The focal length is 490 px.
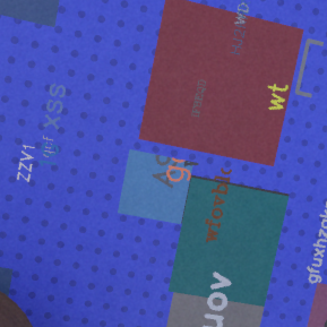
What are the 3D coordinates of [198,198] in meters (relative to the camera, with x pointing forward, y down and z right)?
(0.265, 0.019, 0.019)

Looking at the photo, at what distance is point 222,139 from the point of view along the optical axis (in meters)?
0.263

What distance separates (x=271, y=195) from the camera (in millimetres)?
266

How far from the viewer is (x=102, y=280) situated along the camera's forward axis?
266mm

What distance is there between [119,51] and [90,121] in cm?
3.9

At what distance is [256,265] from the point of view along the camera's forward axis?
269 mm

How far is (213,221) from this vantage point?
10.48 inches

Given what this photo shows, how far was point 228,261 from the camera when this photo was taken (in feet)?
0.880

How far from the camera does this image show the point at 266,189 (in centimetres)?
26.6

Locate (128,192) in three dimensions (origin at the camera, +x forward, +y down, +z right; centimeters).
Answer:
(26.3, 1.6, -1.8)

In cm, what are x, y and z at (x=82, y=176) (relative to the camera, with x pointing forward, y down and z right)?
(26.2, 0.7, -4.2)

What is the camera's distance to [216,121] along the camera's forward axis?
262 mm

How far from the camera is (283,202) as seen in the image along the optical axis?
26.7 cm
